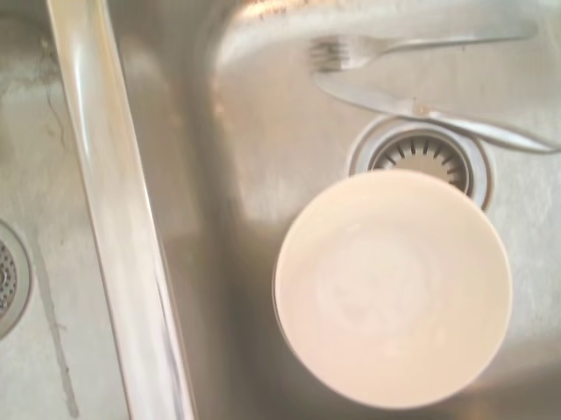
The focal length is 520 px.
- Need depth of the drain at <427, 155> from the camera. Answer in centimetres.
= 44.9
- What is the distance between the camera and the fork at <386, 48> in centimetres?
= 44.8
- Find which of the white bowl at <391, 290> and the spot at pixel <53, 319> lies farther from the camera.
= spot at pixel <53, 319>
